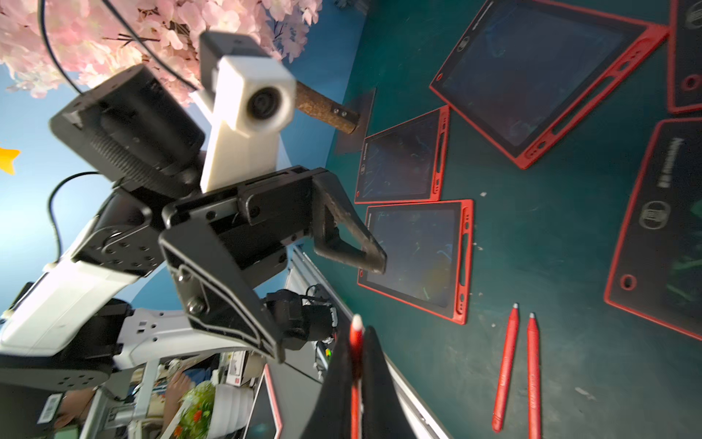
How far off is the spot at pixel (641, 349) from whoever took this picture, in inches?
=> I'd estimate 7.3 inches.
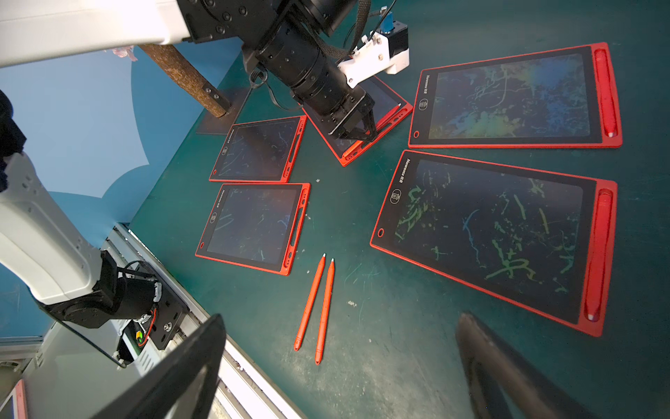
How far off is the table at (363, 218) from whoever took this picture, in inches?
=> I'd estimate 13.5 inches.
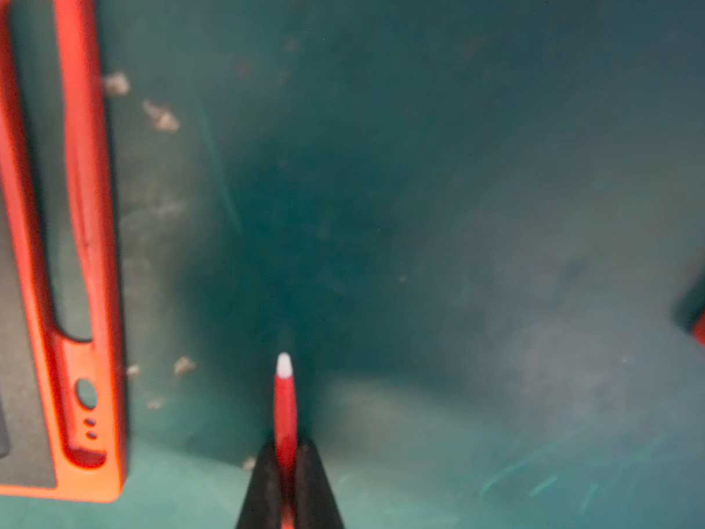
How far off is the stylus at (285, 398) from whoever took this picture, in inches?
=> I'd estimate 3.4 inches.
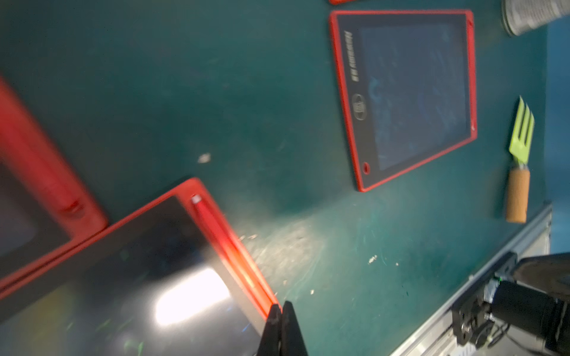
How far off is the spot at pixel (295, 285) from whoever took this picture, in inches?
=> I'd estimate 6.7 inches.
